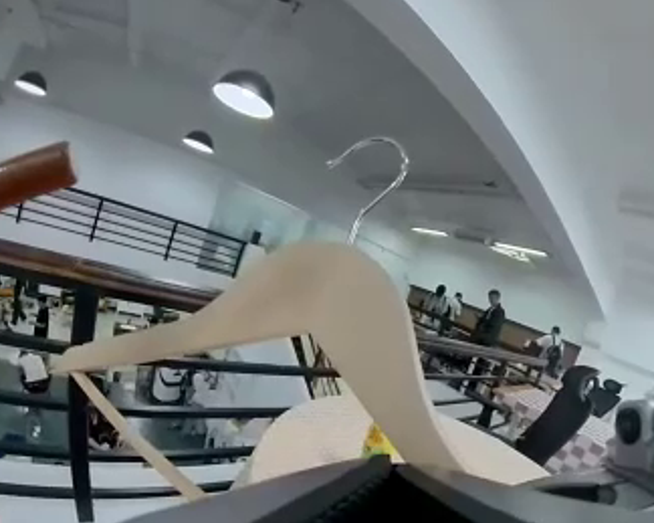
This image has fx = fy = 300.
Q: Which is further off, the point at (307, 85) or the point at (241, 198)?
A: point at (241, 198)
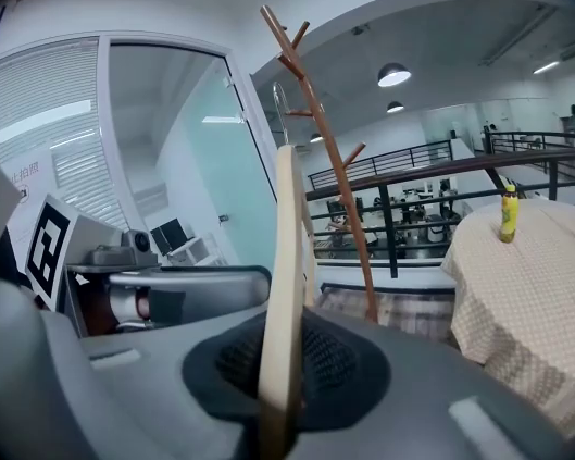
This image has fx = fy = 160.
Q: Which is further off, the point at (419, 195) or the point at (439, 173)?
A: point at (419, 195)
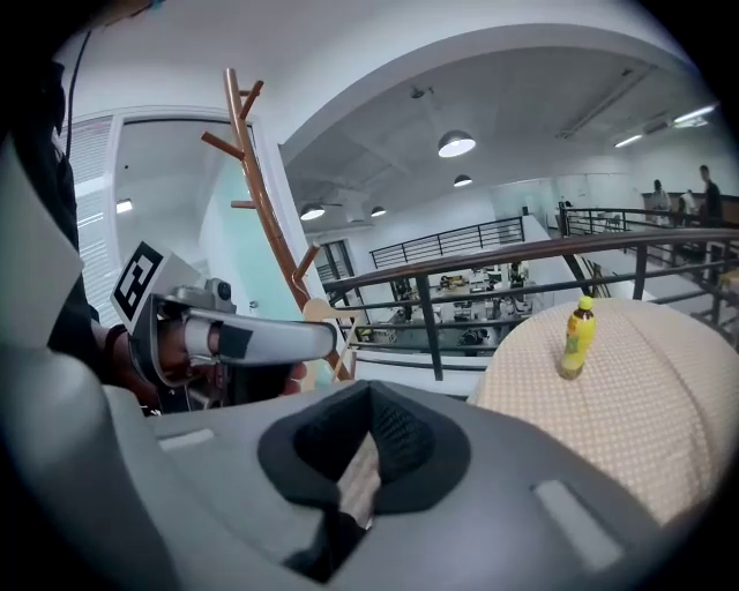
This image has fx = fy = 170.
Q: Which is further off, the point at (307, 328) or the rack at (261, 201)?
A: rack at (261, 201)
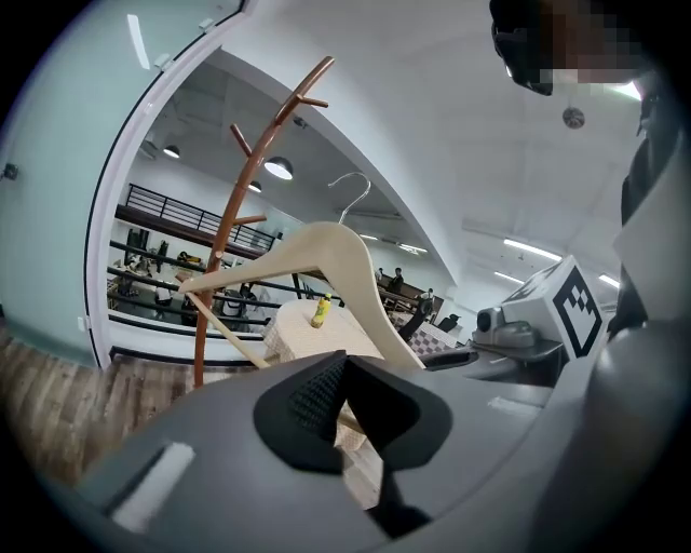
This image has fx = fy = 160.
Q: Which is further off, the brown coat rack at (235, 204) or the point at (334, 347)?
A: point at (334, 347)
